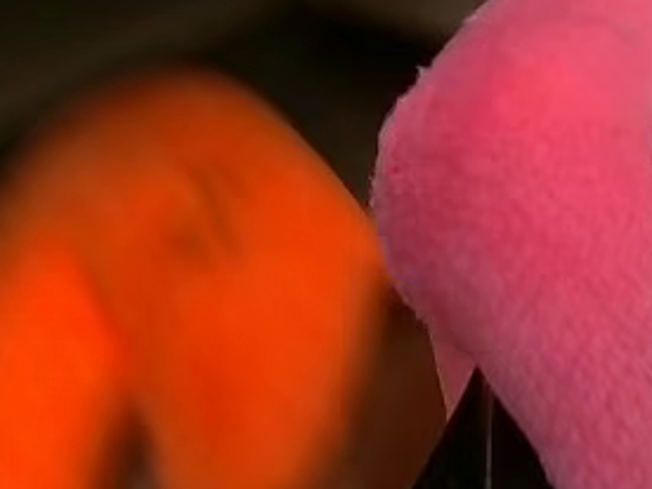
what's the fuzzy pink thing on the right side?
Looks like a plush toy
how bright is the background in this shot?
Very dark, mostly near-black
Can you see whether the spot at <126, 320> or the surface at <527, 336> is farther from the camera? Answer in JSON.
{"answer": "spot at <126, 320>"}
dist the surface at <277, 353> to the spot at <126, 320>? [inches] Answer in JSON.
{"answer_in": 1.1}
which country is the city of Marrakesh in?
Marrakesh is in Morocco.
Is the surface at <433, 166> nearer the camera than the surface at <277, 353> is? Answer in JSON.
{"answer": true}
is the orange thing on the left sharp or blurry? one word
Blurry
